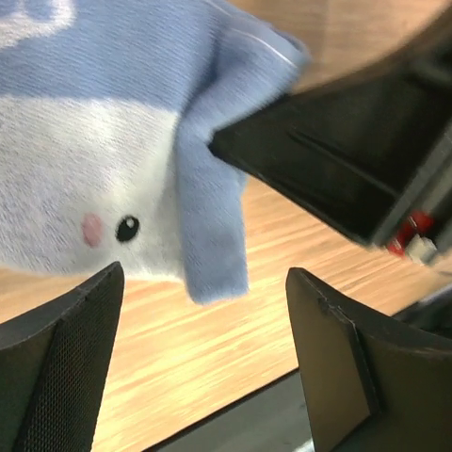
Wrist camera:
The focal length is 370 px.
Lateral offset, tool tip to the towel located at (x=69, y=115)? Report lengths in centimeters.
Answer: Left: 4.9 cm
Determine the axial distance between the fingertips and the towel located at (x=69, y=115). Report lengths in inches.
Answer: 1.3 in
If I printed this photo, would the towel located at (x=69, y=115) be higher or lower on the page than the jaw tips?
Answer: Higher
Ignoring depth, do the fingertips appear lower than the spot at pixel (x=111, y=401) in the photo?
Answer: No
